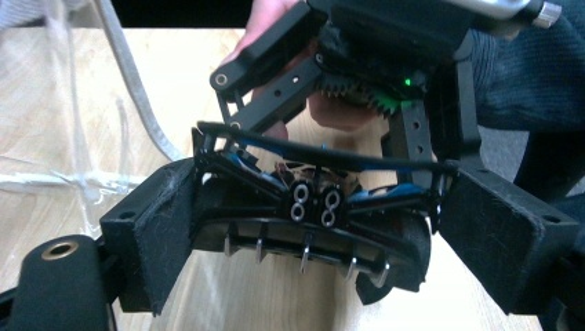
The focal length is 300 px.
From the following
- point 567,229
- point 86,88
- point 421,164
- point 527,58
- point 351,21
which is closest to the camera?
point 567,229

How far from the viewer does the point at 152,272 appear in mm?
70

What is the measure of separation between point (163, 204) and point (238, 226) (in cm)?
2.2

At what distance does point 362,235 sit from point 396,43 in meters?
0.075

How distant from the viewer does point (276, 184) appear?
86 mm

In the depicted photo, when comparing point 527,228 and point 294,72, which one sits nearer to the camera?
point 527,228

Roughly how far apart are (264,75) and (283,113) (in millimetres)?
20

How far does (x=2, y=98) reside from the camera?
0.316 meters

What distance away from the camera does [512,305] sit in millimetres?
72

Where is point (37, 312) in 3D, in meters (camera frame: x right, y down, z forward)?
(-0.041, 0.024, 0.048)

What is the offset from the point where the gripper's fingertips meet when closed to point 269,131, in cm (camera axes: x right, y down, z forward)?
(-2.0, -2.3, 2.0)

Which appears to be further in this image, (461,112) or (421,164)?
(461,112)

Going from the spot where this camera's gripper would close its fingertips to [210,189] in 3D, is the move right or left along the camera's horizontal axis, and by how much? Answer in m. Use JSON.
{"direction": "left", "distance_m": 0.035}

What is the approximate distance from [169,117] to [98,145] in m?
0.065

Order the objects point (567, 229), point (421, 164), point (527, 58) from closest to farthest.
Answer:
point (567, 229)
point (421, 164)
point (527, 58)

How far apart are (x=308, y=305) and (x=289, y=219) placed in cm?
11.6

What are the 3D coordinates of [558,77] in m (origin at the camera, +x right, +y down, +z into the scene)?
(0.189, -0.063, 0.212)

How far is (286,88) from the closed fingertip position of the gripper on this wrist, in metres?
0.043

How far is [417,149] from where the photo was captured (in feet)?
0.408

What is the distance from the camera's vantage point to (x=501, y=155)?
3.270 feet

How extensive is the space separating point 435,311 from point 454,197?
117 mm

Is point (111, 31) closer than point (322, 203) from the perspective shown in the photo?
No

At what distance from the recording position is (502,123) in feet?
0.811

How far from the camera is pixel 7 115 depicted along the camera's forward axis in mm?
298

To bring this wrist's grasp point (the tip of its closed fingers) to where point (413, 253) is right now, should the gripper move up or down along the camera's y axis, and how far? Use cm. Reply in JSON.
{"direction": "down", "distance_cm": 2.1}

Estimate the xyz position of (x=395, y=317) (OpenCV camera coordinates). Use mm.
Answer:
(59, 87, 171)

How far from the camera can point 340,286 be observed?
0.183 meters
